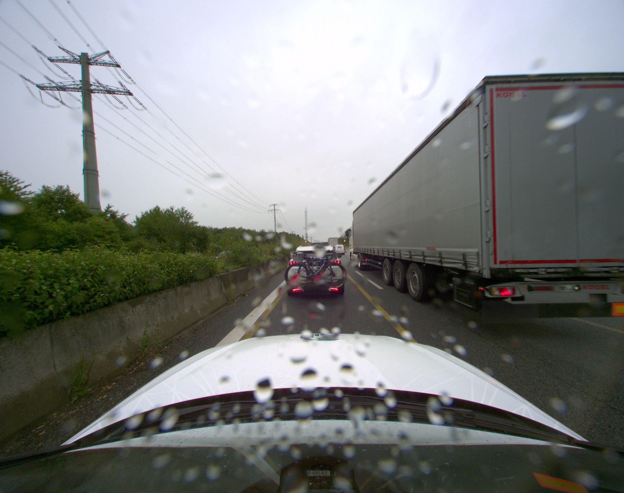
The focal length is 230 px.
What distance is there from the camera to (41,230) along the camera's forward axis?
794 inches

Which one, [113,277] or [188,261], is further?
[188,261]

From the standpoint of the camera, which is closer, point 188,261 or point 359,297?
point 188,261

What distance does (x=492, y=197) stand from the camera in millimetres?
3355

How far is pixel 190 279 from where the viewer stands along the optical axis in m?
4.92

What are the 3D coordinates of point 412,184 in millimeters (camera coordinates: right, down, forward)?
(2576, -1609, 6237)

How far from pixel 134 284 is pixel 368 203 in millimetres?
10255

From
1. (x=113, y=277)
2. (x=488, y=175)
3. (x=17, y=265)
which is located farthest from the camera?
(x=488, y=175)

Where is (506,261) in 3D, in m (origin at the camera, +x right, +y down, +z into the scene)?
(2.62, 0.23, 3.22)

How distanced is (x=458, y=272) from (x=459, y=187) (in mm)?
1527

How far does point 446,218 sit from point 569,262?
1817mm

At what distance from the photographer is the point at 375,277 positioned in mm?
10962

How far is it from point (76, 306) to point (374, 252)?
965 cm

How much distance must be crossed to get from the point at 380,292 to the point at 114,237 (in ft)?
101

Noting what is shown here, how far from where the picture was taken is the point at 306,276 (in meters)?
6.24

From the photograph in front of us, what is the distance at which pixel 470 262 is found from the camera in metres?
3.80

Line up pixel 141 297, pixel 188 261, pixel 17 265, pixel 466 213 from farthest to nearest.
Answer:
pixel 188 261 > pixel 466 213 > pixel 141 297 > pixel 17 265

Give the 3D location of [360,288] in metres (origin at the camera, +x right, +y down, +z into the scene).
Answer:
(1.59, 1.54, 8.50)

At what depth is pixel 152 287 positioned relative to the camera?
3.71m

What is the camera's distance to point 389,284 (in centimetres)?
863

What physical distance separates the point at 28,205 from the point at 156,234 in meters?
25.5

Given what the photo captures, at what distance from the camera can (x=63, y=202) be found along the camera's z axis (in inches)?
1191

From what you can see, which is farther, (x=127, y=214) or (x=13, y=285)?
(x=127, y=214)
